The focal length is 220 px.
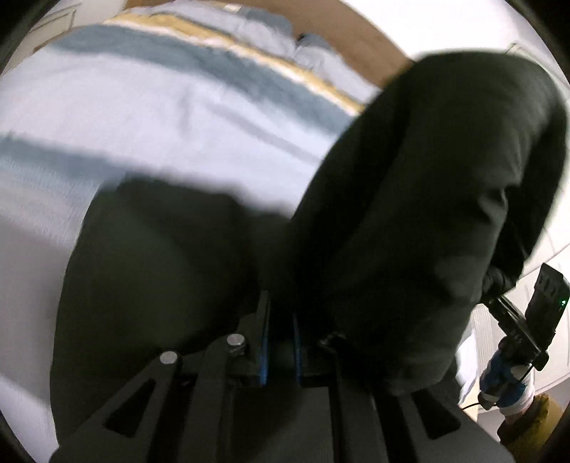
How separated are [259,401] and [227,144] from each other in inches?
11.78

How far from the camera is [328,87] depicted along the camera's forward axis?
77.8 cm

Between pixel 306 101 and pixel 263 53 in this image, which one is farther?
pixel 263 53

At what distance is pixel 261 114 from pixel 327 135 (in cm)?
18.0

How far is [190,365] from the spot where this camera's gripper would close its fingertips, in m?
0.075

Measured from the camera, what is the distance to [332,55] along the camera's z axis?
0.785m

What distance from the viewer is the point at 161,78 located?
0.279 m

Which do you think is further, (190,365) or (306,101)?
(306,101)

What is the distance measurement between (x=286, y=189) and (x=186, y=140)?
6.09 inches

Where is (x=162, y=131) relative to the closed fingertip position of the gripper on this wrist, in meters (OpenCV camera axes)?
(-0.161, -0.180, 0.102)

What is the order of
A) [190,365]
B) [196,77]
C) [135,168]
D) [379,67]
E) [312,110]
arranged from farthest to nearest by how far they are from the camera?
[379,67]
[312,110]
[196,77]
[135,168]
[190,365]

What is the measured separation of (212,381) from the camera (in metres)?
0.054

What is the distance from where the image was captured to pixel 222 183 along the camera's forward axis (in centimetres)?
24.8

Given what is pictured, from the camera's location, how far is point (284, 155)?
336 millimetres

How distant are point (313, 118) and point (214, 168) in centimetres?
36.2

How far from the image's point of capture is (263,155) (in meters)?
0.309

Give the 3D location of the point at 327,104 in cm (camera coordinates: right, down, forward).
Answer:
(14.9, -45.8, 62.8)

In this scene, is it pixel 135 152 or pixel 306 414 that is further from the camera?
pixel 135 152

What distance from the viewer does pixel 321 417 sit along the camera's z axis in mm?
83

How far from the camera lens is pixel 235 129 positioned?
1.004 ft

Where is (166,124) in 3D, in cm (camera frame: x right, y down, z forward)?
(-16.3, -16.2, 24.1)

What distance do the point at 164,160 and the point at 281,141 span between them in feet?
0.685

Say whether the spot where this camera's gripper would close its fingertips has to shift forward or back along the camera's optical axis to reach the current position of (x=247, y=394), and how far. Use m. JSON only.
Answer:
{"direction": "back", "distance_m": 0.048}

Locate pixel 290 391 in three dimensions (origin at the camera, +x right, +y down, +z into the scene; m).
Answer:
(0.003, 0.071, 0.085)

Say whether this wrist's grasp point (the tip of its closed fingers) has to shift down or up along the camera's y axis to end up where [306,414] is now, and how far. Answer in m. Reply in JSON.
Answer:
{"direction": "down", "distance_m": 0.051}

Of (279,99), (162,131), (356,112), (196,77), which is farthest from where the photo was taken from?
(356,112)

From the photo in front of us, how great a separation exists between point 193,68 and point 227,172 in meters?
0.339
